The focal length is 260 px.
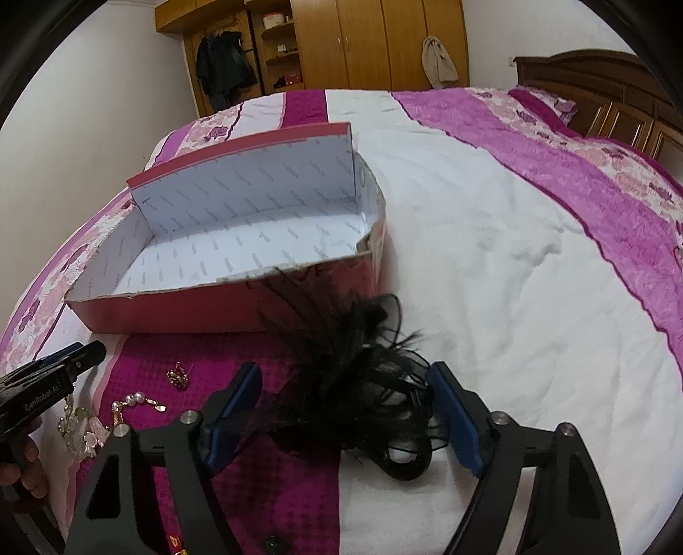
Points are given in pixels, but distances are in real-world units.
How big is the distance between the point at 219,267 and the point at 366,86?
249.3cm

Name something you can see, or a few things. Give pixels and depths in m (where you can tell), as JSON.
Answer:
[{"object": "beaded bracelet", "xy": [79, 431]}, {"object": "black feathered hairpiece", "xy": [354, 384], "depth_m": 0.087}, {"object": "pearl drop", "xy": [139, 399], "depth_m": 0.117}]

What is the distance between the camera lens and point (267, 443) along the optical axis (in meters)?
0.10

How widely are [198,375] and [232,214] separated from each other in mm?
195

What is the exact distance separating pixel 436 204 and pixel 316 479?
9.36 inches

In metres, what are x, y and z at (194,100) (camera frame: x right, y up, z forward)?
(-1.751, 2.329, 2.086)

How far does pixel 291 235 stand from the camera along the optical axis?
0.719 ft

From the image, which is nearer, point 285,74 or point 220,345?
point 220,345

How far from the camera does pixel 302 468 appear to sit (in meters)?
0.09

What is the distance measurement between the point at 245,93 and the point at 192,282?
306.2 centimetres

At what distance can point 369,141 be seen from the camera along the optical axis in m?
0.45

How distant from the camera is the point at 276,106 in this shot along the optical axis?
2.825 ft

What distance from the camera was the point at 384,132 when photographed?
514 millimetres

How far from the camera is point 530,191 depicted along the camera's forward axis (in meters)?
0.25

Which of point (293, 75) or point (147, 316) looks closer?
point (147, 316)

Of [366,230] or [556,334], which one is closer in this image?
[556,334]

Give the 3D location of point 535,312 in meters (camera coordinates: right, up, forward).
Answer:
(0.123, -0.010, 0.133)

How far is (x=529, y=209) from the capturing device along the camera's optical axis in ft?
0.71
